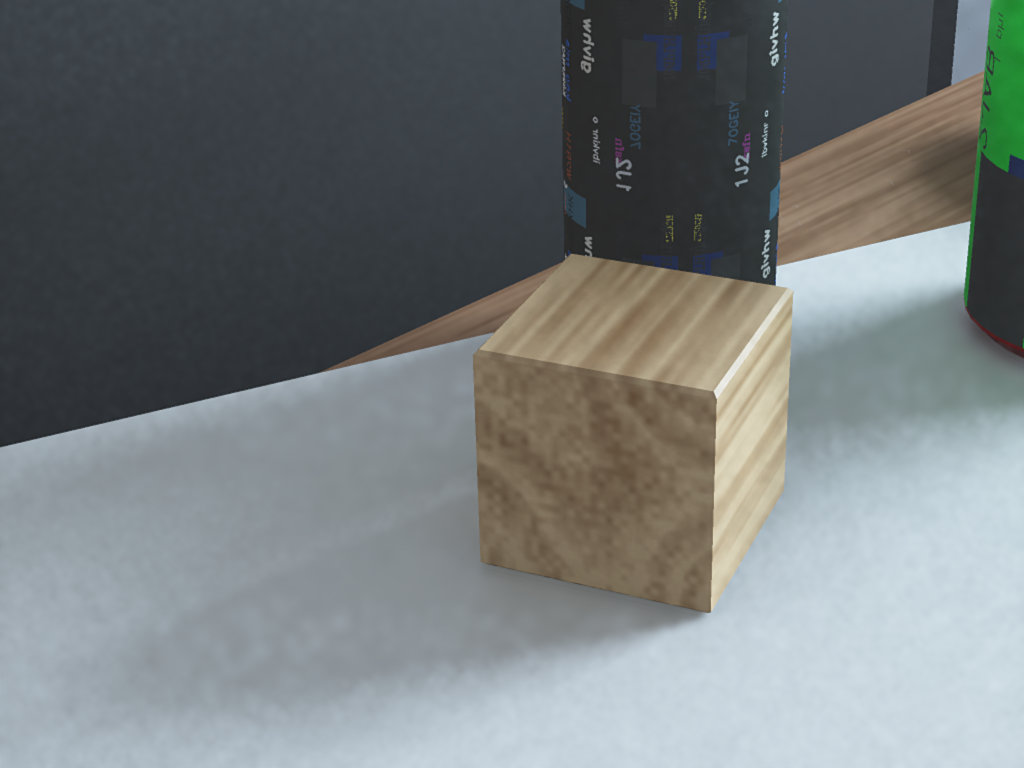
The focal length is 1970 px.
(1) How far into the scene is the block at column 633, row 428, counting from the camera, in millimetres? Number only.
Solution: 371
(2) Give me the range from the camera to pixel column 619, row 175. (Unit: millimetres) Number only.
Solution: 448
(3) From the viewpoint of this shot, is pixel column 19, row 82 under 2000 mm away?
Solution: Yes.
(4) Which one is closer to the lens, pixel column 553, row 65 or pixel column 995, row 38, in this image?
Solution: pixel column 995, row 38
